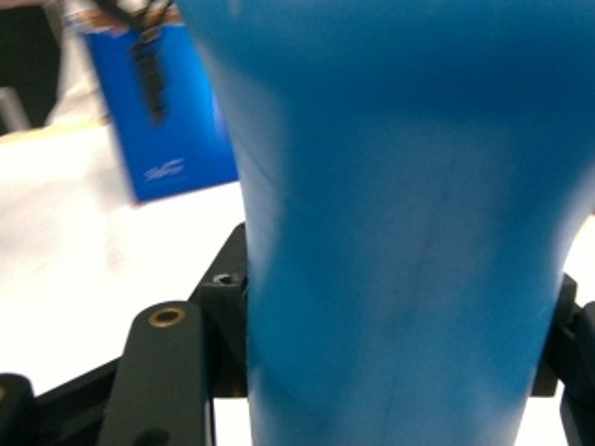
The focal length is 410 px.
the spot at column 441, row 262/the spot at column 190, row 118 farther from lens = the spot at column 190, row 118
distance from the spot at column 237, row 303 to the spot at column 415, row 352 = 3.4 centimeters
the spot at column 88, row 305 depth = 31.4 centimeters
the spot at column 415, row 352 distance from lens = 6.2 centimeters
the spot at column 237, row 303 camera range = 7.8 centimeters
